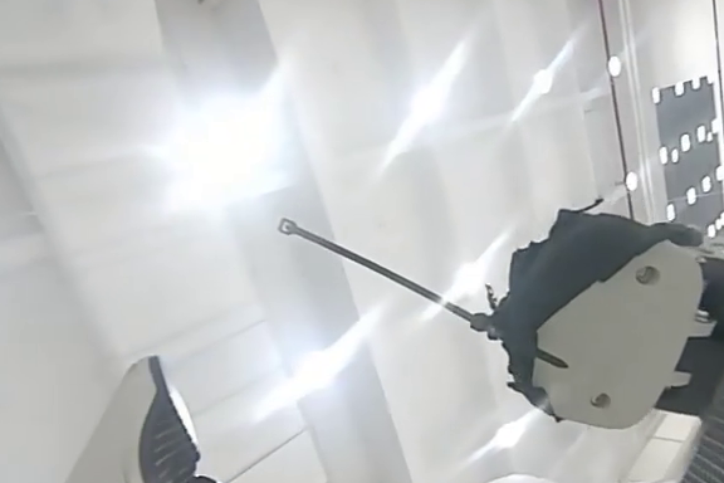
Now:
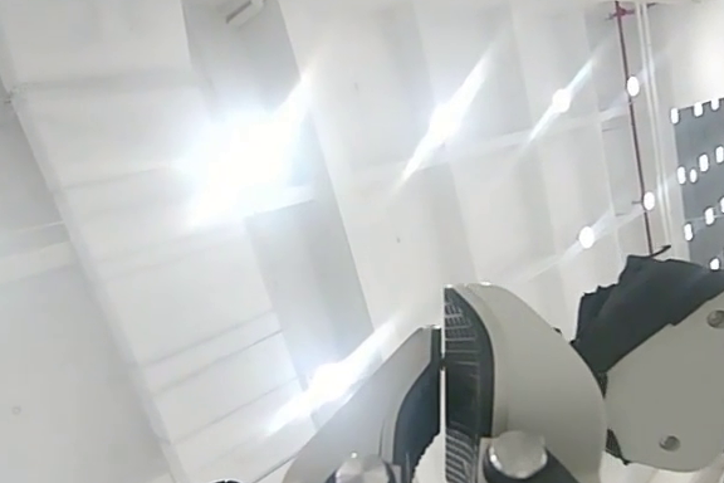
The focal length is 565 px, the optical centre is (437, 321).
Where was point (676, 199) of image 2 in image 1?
[658, 179]
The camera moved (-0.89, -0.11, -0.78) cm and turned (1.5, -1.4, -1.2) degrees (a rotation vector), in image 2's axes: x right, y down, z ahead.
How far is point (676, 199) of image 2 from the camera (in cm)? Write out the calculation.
In image 1: (658, 179)
Lens distortion: small
Corrected for the turn = (658, 179) rotated by (-1.5, 1.4, 1.2) degrees = (675, 198)
Parallax in x = 675 - 676 = -1 px, too small to triangulate
Estimated depth: about 636.8 cm
